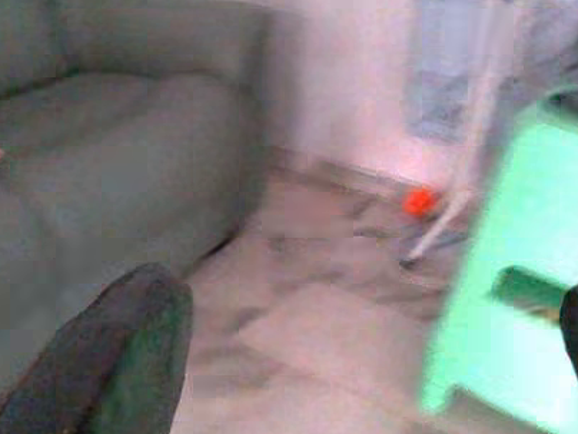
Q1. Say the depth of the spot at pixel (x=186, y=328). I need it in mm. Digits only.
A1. 99

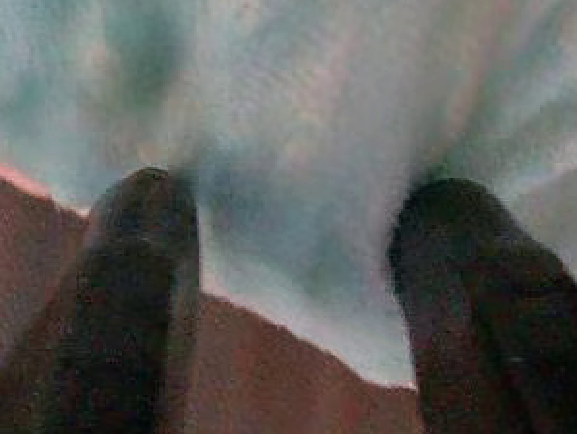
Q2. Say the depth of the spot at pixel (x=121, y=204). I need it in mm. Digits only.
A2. 85

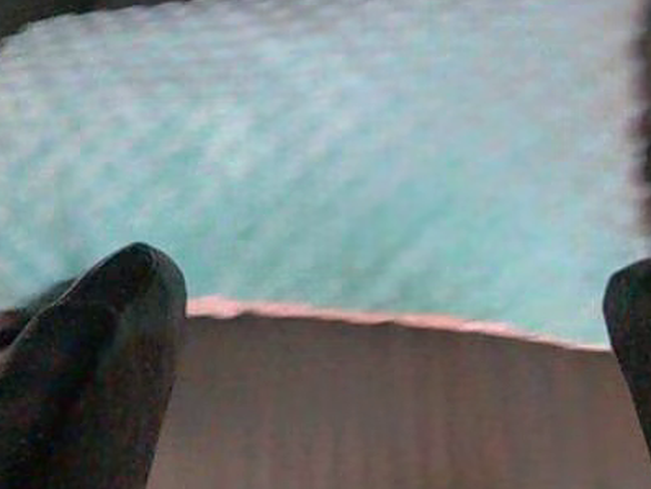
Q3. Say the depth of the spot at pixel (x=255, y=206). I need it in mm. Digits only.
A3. 325

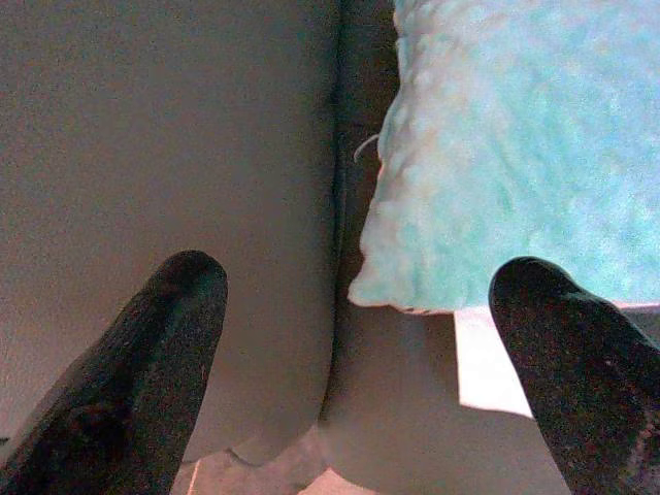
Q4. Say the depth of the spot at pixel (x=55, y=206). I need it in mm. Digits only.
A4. 149

